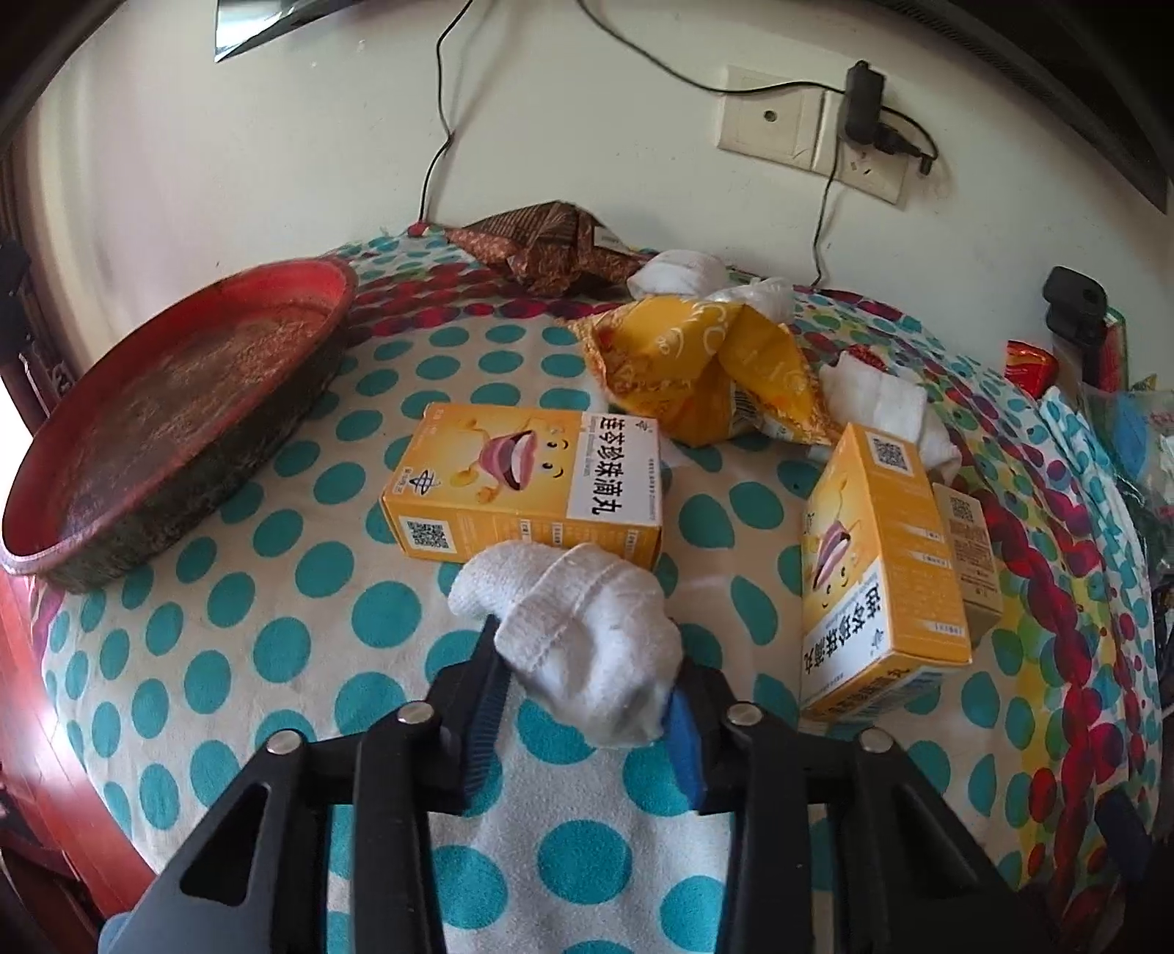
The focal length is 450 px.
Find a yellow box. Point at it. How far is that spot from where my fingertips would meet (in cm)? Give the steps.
Where the fingertips would meet: pixel (578, 623), depth ≈ 13.1 cm
Yellow box: pixel (483, 475), depth ≈ 13.5 cm
Forward = object depth − fingertip depth = 13.5 − 13.1 = 0.4 cm
Right of the fingertips ≈ -2.9 cm
Down from the fingertips ≈ -4.4 cm
Straight-line distance = √(forward² + right² + down²) = √(0.4² + (-2.9)² + (-4.4)²) = 5.3 cm
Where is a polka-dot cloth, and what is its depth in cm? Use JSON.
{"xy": [291, 614], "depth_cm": 13.1}
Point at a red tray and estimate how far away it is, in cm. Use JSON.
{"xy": [202, 392], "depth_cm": 22.0}
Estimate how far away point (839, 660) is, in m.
0.102
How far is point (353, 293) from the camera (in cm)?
21.5
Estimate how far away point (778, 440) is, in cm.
20.0
